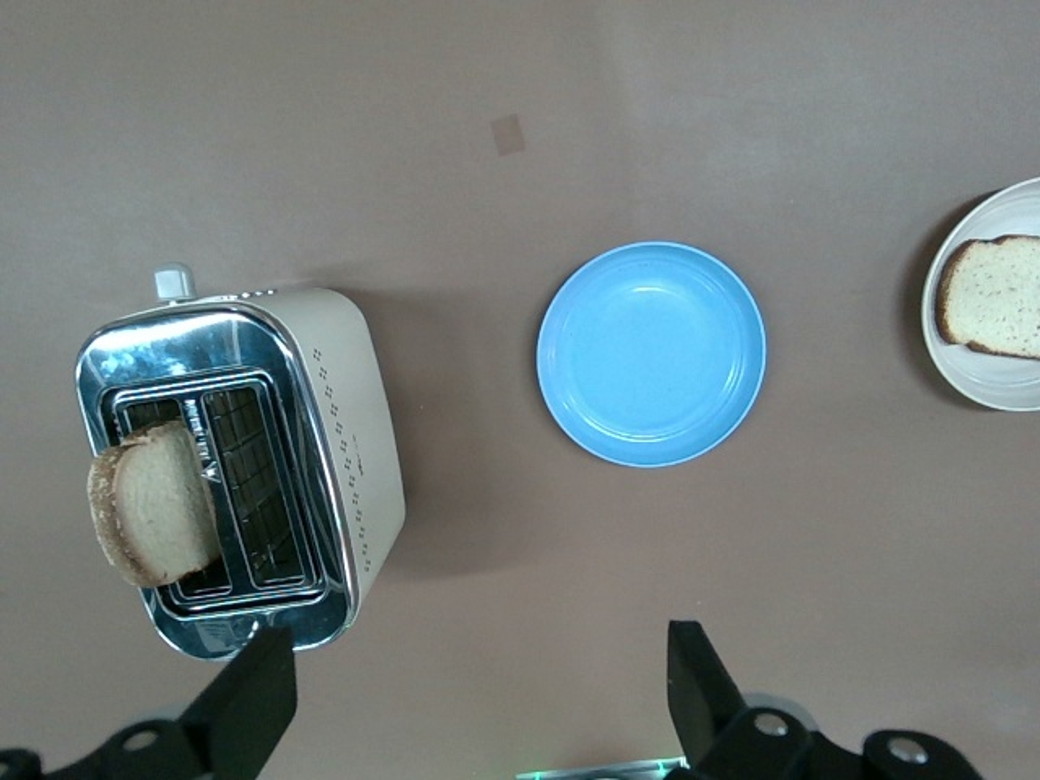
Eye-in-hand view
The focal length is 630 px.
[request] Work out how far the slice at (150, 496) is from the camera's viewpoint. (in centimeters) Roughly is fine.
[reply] 39
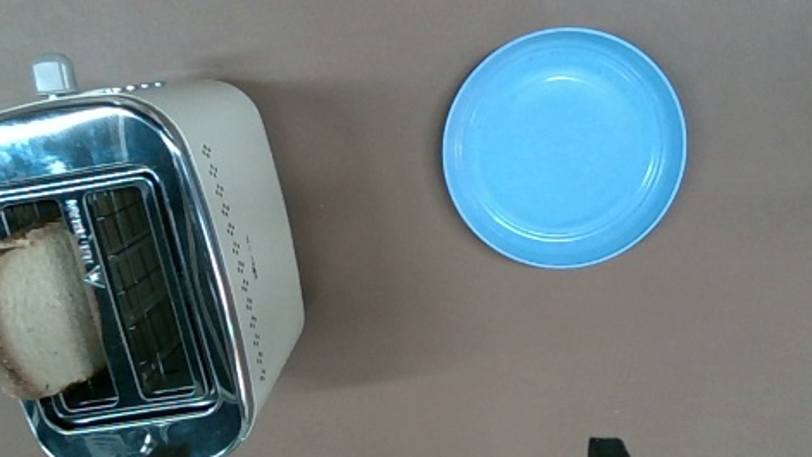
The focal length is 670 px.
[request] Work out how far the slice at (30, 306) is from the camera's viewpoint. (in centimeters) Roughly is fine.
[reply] 39
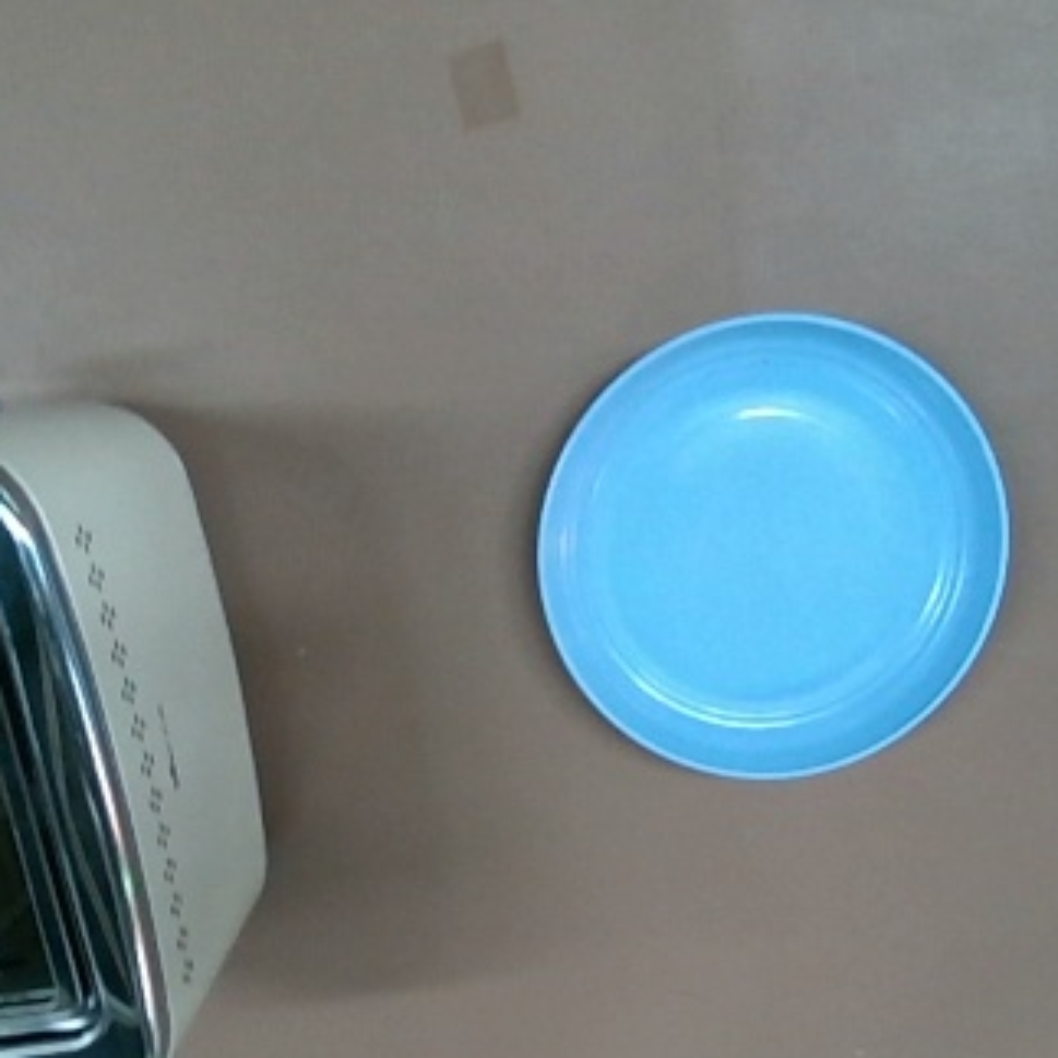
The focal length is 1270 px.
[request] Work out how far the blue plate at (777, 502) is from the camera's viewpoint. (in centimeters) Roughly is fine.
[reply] 55
